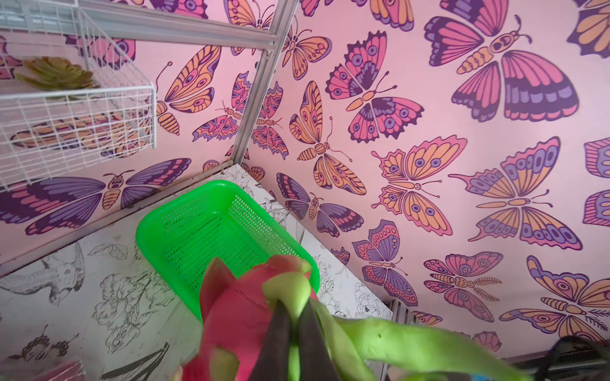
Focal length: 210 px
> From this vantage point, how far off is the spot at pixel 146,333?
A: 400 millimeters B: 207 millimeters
A
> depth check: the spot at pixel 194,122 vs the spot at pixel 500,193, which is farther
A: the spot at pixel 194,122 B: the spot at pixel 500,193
A
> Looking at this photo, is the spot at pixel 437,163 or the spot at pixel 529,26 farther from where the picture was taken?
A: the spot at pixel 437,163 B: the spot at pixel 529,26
A
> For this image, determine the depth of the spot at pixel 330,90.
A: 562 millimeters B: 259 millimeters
A
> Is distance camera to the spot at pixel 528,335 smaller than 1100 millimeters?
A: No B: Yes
B
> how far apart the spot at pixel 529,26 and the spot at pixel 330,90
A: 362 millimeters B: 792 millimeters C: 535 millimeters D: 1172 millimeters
A
